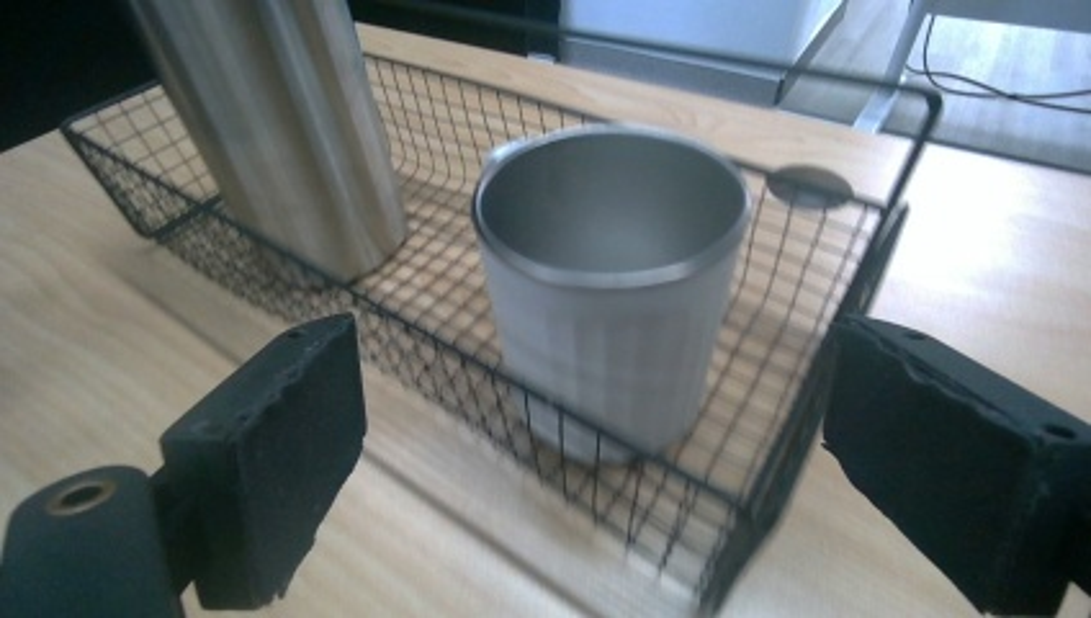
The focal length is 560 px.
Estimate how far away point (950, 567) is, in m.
0.071
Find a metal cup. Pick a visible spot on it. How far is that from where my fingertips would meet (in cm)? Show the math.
Where the fingertips would meet: pixel (588, 341), depth ≈ 11.2 cm
Metal cup: pixel (611, 204), depth ≈ 22.5 cm
Ahead = object depth − fingertip depth = 22.5 − 11.2 = 11.3 cm
Right of the fingertips ≈ 1.8 cm
Down from the fingertips ≈ -4.8 cm
Straight-line distance = √(ahead² + right² + down²) = √(11.3² + 1.8² + (-4.8)²) = 12.4 cm
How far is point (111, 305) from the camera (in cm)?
30.9
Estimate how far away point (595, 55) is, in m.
1.910
